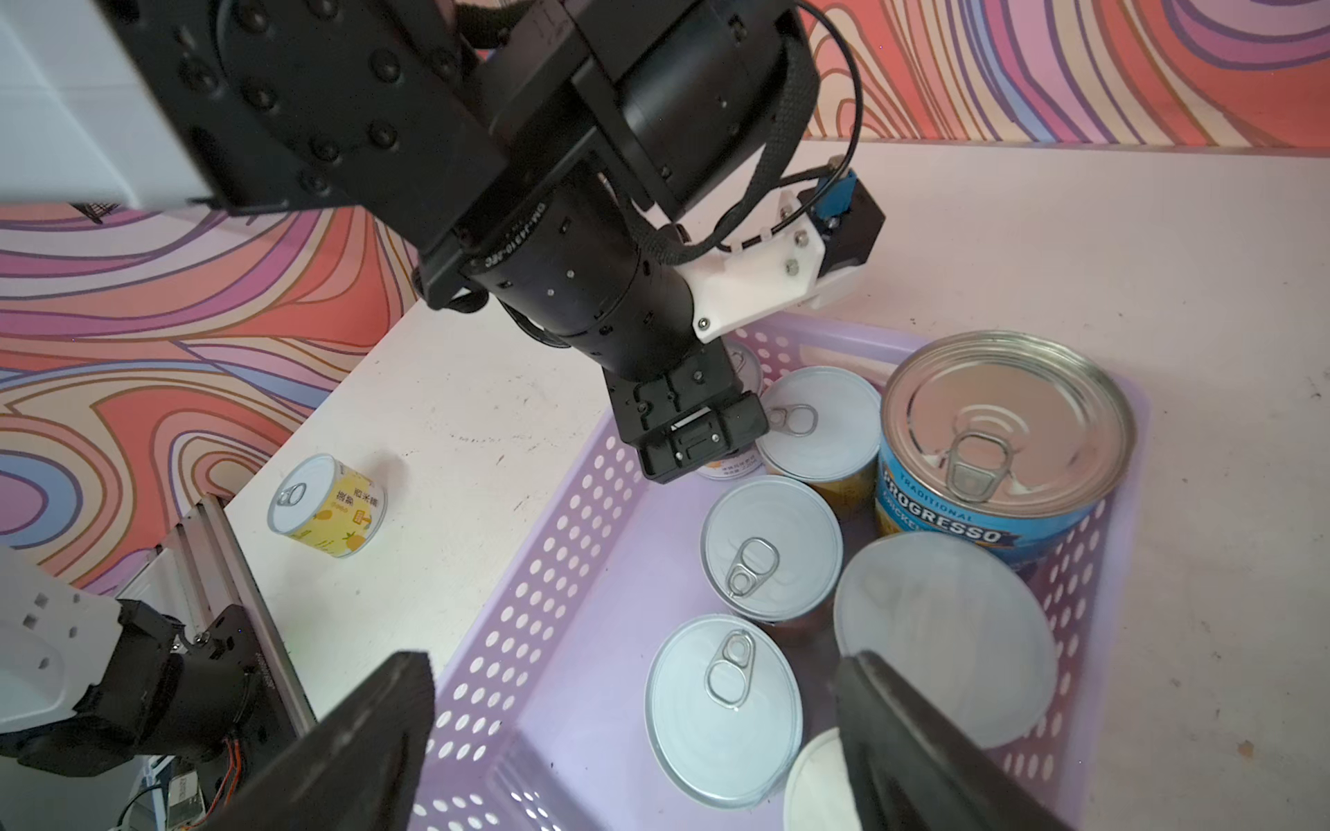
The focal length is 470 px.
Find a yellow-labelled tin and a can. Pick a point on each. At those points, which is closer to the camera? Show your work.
Yellow-labelled tin: at (325, 509), depth ~ 41.1 cm
Can: at (1008, 425), depth ~ 19.8 cm
Comparison: 19.8 < 41.1
Closer: can
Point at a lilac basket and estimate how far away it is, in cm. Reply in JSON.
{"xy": [537, 760], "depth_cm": 29.7}
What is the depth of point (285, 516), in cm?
41.9
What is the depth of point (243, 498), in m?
0.565
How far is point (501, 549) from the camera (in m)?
0.392
